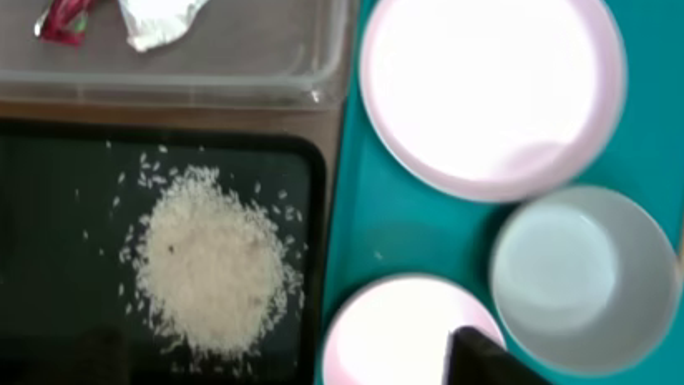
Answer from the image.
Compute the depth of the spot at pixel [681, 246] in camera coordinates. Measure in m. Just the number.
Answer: 0.420
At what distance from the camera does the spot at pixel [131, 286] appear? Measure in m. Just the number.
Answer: 0.389
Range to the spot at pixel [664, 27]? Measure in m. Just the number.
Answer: 0.416
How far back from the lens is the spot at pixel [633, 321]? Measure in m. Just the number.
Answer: 0.393
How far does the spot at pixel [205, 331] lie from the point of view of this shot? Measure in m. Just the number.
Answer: 0.393
